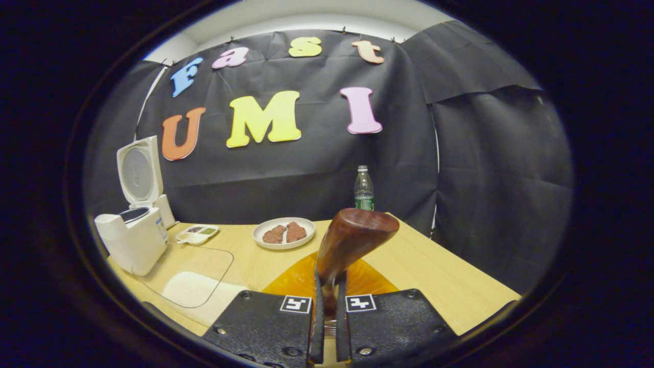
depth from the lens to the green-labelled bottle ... 501 mm
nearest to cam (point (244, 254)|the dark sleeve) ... Not in view
